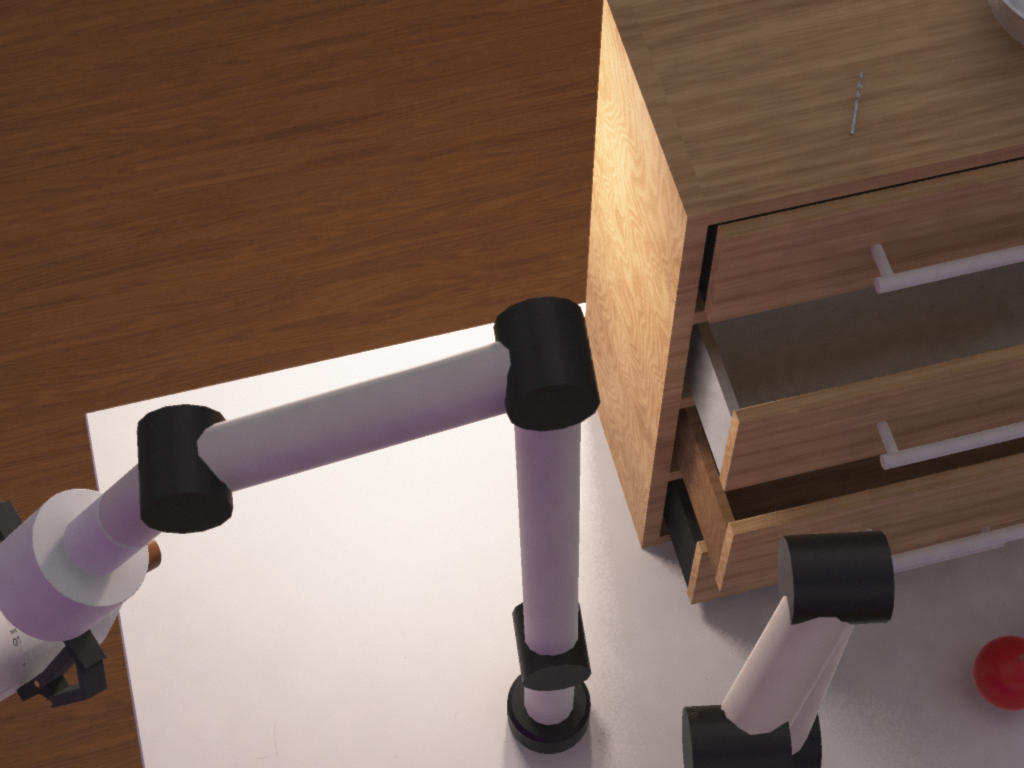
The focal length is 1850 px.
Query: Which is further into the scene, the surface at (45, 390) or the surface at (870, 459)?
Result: Looks like the surface at (45, 390).
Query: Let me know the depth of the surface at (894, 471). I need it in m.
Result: Around 1.53 meters.
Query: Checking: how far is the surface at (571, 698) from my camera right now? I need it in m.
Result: The camera is 1.51 meters from the surface at (571, 698).
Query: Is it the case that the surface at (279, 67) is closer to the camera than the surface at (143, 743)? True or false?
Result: false
